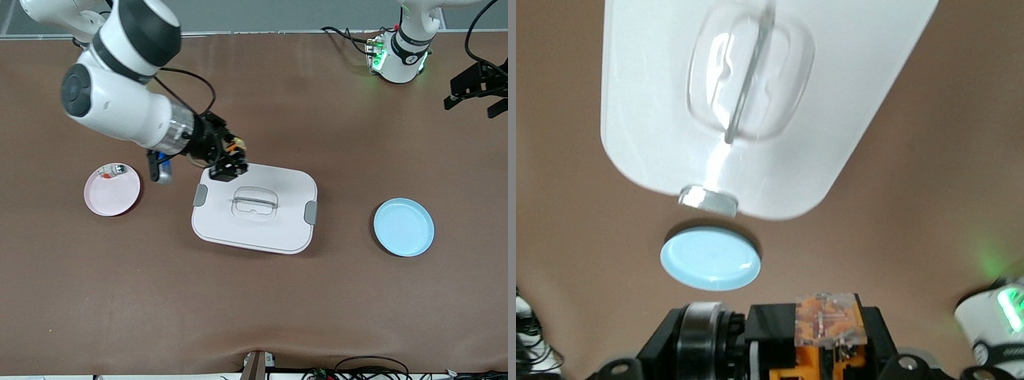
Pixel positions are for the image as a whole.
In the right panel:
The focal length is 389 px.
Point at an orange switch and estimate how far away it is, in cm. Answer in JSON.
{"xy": [810, 378], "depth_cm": 11.9}
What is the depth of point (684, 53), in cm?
32.2
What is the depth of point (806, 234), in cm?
71.1
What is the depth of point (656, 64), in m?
0.33
